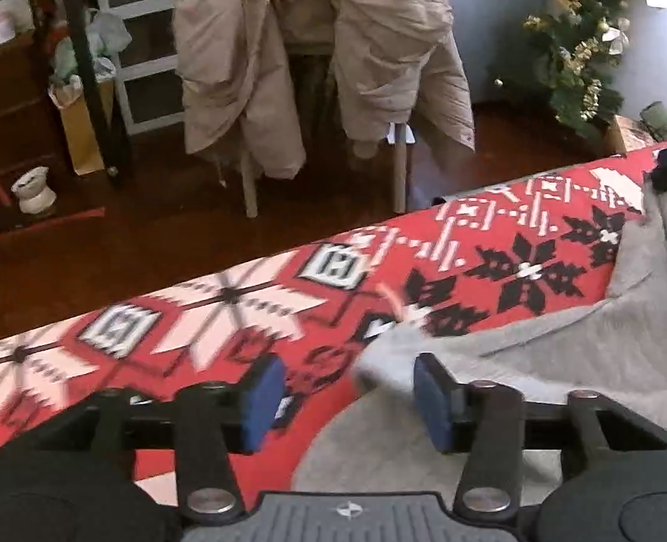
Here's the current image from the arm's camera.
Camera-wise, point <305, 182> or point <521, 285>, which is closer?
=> Point <521, 285>
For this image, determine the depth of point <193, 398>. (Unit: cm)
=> 9.6 cm
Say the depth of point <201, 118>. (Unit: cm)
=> 87.3 cm
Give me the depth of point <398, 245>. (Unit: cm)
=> 28.2 cm
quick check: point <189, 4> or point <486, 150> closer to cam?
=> Point <189, 4>
